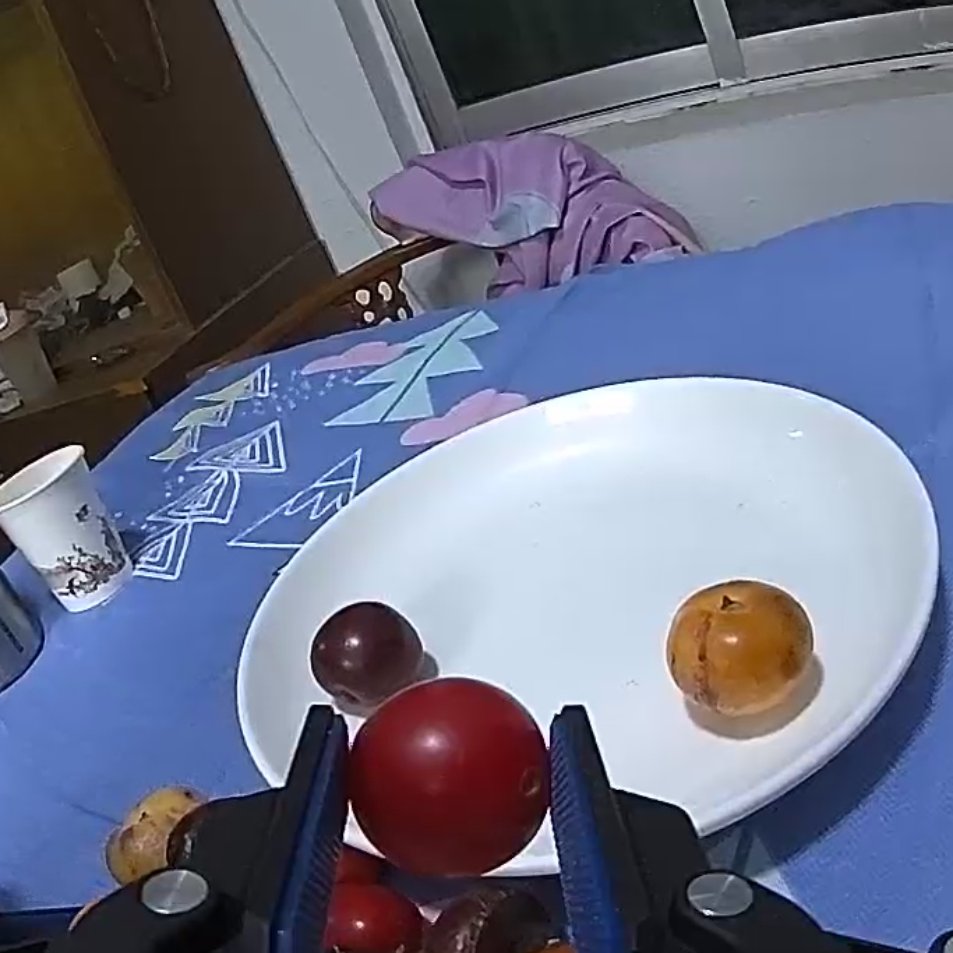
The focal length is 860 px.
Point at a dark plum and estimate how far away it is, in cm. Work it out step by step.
Location: (366, 653)
Edge pixels: (318, 685), (411, 626)
Size in the image = √((411 - 318)² + (685 - 626)²) = 110 px
Real size ≈ 4.0 cm
Depth = focal length · real size / size in the image = 860 · 4.0 / 110 = 31.3 cm
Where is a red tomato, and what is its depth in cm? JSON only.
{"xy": [449, 776], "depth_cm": 11.5}
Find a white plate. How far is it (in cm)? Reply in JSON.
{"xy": [586, 455], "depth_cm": 39.6}
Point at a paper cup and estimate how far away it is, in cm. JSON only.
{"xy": [59, 525], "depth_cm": 46.8}
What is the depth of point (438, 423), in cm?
51.8
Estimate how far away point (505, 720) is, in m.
0.121
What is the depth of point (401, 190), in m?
1.208
